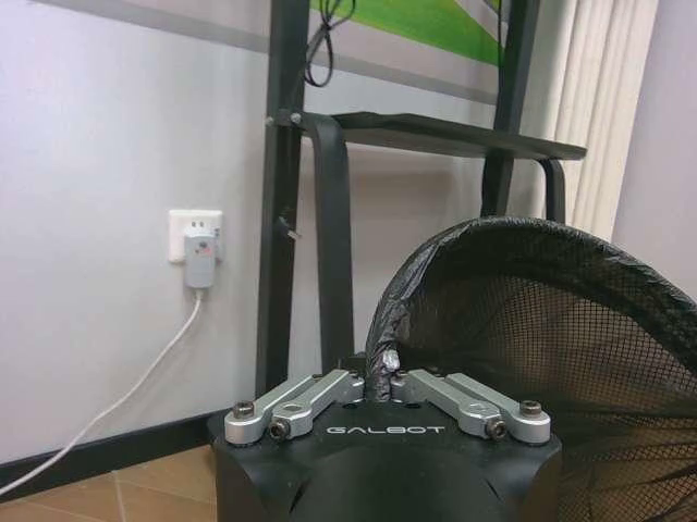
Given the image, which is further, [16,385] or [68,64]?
[16,385]

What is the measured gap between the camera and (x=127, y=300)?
2.177 feet

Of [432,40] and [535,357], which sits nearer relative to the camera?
[535,357]

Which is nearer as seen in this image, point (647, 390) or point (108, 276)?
point (647, 390)

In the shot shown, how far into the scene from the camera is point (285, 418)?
134 millimetres

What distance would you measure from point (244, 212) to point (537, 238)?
1.874 ft

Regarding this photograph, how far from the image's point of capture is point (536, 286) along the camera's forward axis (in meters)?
0.278

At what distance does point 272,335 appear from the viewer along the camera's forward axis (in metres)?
0.660

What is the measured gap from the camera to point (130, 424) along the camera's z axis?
71.1 cm

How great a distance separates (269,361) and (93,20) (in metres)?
0.531

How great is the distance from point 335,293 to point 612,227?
0.972 metres

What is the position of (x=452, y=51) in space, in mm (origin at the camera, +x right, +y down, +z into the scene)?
(214, -460, 905)

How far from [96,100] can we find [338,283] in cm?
42.0

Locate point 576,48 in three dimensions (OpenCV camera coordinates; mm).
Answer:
(479, -469, 906)

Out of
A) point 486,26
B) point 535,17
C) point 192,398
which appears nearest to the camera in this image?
point 192,398

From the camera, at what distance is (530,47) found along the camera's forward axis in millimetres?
856

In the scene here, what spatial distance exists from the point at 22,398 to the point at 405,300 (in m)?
0.676

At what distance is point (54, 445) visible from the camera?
25.73 inches

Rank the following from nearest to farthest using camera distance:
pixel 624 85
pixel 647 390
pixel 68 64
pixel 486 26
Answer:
pixel 647 390 → pixel 68 64 → pixel 486 26 → pixel 624 85

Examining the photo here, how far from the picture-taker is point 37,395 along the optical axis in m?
0.625

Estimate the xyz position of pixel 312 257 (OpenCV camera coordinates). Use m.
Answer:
(-0.077, -0.020, 0.830)

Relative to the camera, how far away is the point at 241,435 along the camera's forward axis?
13.0 cm

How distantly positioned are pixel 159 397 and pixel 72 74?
509 mm
